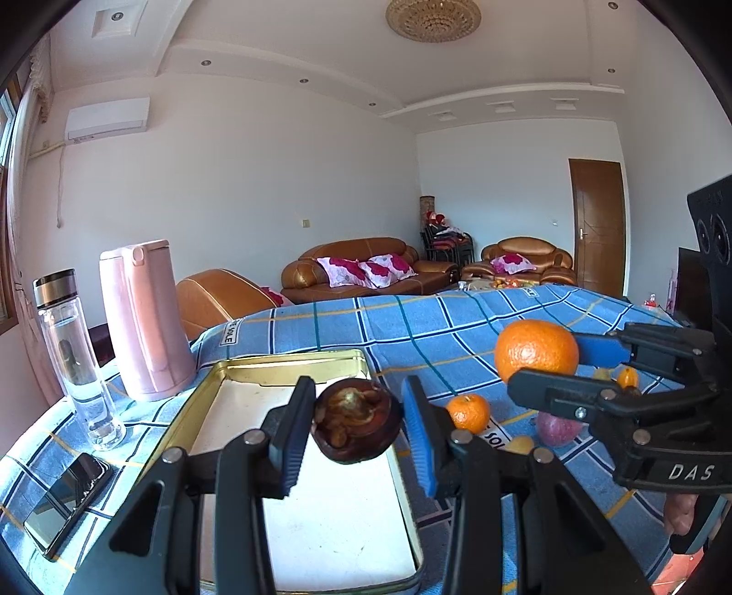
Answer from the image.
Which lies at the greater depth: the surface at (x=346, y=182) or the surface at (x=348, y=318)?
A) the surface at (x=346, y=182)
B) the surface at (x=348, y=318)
A
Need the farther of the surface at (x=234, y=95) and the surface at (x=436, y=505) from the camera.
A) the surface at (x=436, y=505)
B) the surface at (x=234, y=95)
B
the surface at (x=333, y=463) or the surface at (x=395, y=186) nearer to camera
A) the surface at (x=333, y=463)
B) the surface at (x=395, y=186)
A
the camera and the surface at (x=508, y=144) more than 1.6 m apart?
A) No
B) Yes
B
